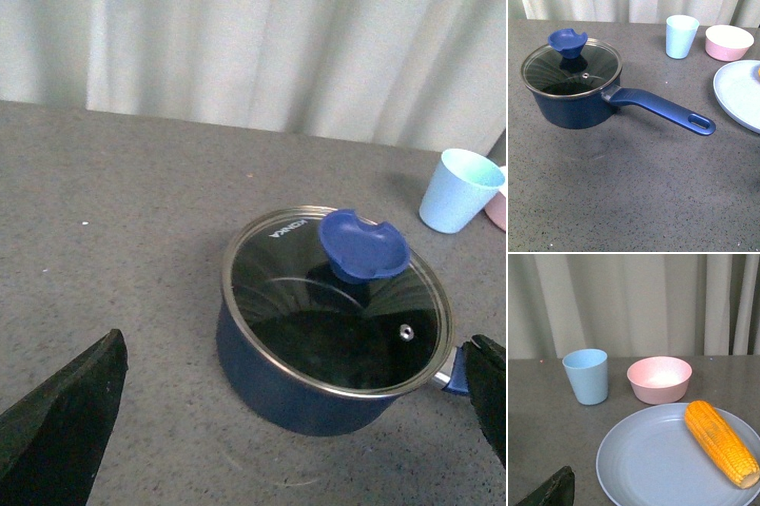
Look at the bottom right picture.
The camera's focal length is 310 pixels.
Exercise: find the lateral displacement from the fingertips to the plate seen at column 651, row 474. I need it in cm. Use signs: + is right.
-3.8
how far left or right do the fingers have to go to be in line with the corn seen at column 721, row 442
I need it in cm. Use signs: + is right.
5.3
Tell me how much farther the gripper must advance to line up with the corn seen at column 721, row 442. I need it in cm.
24.4
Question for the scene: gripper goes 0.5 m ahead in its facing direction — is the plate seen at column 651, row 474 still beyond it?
nope
